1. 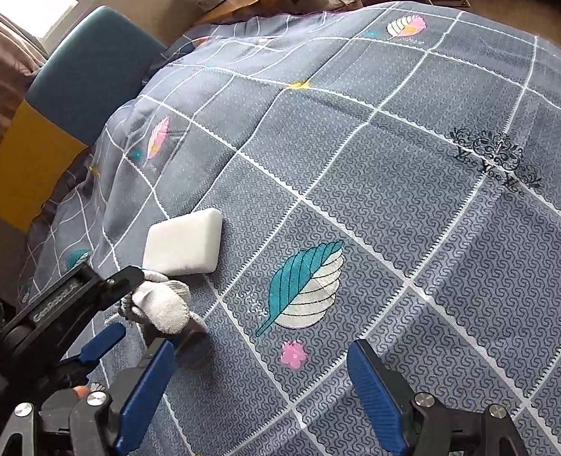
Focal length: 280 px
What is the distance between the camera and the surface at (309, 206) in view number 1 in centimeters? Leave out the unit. 21.3
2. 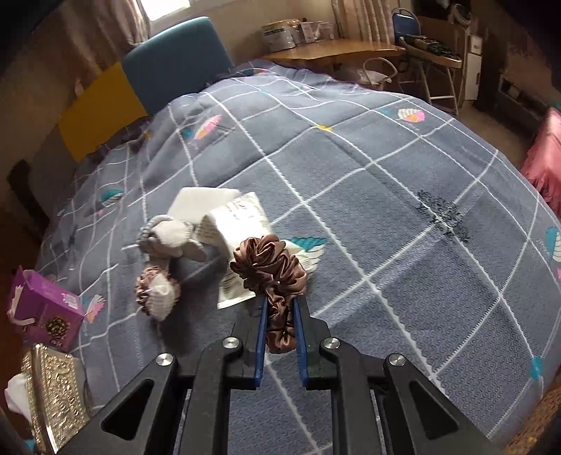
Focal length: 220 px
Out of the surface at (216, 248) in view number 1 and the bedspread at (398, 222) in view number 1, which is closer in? bedspread at (398, 222) in view number 1
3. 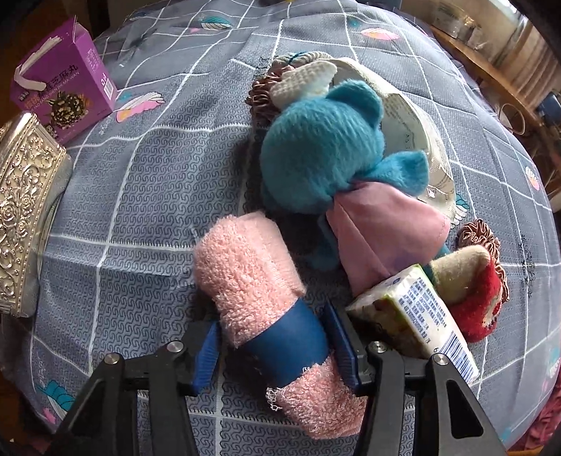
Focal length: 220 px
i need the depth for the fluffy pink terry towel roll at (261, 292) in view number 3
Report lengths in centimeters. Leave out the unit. 8.9
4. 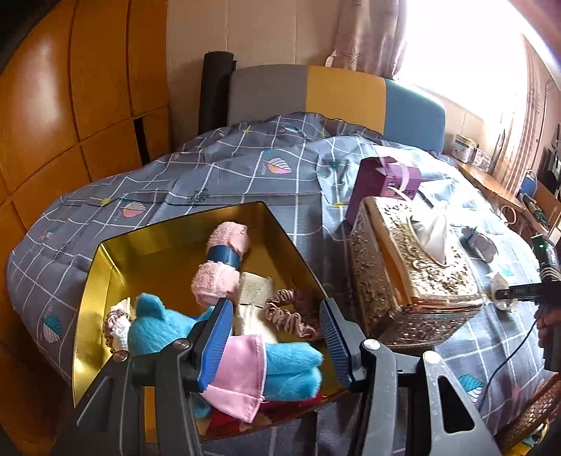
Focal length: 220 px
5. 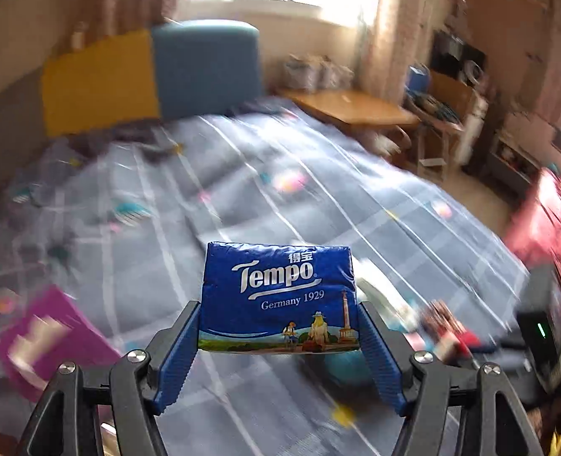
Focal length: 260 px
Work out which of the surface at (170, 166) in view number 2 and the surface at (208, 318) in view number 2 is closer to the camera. surface at (208, 318) in view number 2
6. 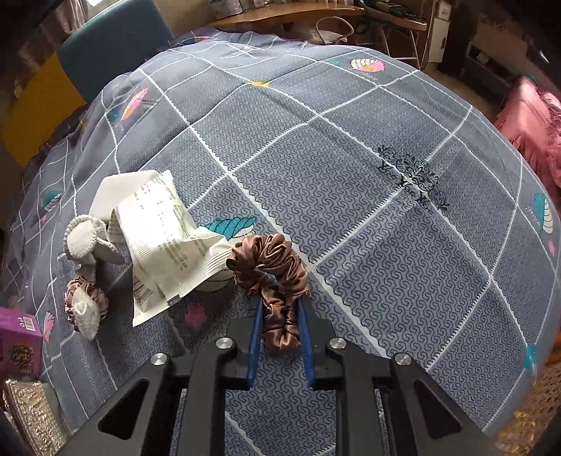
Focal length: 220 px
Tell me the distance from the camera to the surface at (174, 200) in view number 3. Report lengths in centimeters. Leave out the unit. 14.5
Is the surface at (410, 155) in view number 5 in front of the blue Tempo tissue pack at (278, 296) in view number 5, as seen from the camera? nope
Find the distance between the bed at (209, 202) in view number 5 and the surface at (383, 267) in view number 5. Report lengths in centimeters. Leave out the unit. 31.8
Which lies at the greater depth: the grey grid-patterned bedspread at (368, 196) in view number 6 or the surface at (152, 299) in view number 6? grey grid-patterned bedspread at (368, 196) in view number 6
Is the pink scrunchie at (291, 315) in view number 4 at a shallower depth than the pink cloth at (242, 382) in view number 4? nope
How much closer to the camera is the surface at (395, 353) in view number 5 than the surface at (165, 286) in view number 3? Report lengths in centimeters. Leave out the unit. 5.3
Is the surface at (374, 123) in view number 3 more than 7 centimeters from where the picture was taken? yep
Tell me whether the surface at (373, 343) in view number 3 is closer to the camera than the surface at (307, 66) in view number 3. yep
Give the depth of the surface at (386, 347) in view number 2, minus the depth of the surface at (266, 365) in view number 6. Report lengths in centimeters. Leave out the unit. 2.0
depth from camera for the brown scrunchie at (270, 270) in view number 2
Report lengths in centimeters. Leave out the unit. 11.6
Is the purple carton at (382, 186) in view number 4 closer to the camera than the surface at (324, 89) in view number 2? yep
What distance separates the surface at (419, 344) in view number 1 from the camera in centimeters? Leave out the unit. 13.1
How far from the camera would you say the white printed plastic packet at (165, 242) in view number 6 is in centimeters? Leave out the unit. 12.2
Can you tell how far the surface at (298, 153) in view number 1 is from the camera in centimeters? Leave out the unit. 24.3
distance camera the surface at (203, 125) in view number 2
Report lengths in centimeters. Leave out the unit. 35.3
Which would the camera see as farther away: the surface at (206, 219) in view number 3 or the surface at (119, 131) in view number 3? surface at (119, 131) in view number 3
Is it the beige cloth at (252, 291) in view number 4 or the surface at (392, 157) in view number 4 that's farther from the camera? surface at (392, 157) in view number 4
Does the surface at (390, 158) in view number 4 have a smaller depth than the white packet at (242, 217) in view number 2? nope
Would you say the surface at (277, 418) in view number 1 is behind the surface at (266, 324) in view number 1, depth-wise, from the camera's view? nope
